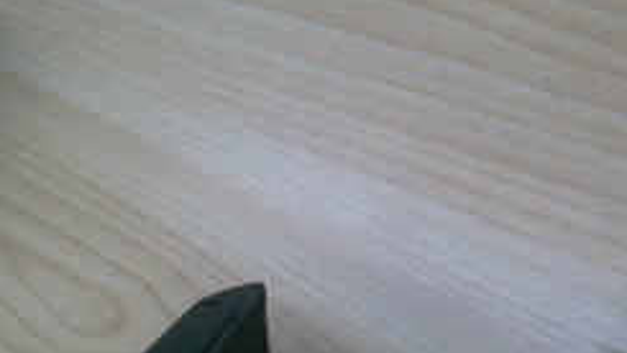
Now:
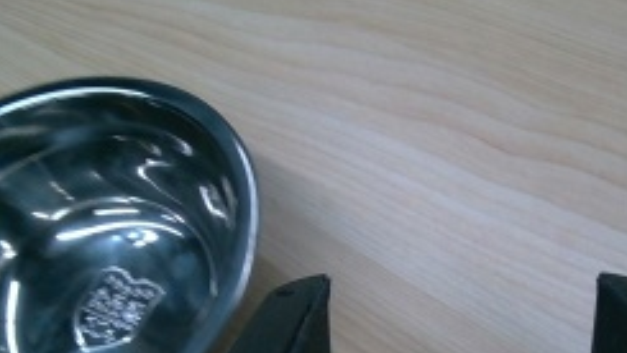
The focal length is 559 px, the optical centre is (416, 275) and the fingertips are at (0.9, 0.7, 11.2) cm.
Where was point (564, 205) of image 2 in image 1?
[326, 22]
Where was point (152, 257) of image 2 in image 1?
out of view
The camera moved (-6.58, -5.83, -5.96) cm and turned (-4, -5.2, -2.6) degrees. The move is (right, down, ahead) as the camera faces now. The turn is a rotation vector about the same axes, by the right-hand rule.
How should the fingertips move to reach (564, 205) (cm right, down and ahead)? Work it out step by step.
Match in image 1: (326, 22)
Lens distortion: small
Without the rotation = (326, 22) rotated by (4, 5.2, 2.6) degrees = (388, -27)
Disparity in y = -27 - 205 = -232 px
Pixels from centre = -27 - 275 = -302 px
Depth = (focal length * move down - pixels from centre * move ahead) / disparity = (559 * (-5.83) - (-302) * (-5.96)) / (-232) = (-3258.97 - 1799.92) / (-232) = -5058.89 / (-232) = 21.8 cm
Right of the camera = (x - centre x) * depth / focal length = (564 - 416) * 21.8 / 559 = 5.8 cm
Down from the camera = (y - centre y) * depth / focal length = (205 - 275) * 21.8 / 559 = -2.7 cm
From the fingertips = (right, down, depth) - fingertips = (5.8, -2.7, 21.8) - (0.9, 0.7, 11.2) = (4.9, -3.4, 10.6) cm
Would the fingertips close on that exact spot? no
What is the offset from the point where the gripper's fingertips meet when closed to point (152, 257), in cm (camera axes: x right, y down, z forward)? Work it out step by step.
Match in image 1: out of view, so can't triangulate
Estimated depth ~ 21.0 cm
Right of the camera = (x - centre x) * depth / focal length = (152 - 416) * 21.0 / 559 = -9.9 cm
Down from the camera = (y - centre y) * depth / focal length = (257 - 275) * 21.0 / 559 = -0.7 cm
From the fingertips = (right, down, depth) - fingertips = (-9.9, -0.7, 21.0) - (0.9, 0.7, 11.2) = (-10.8, -1.4, 9.8) cm
Would the fingertips close on that exact spot? no
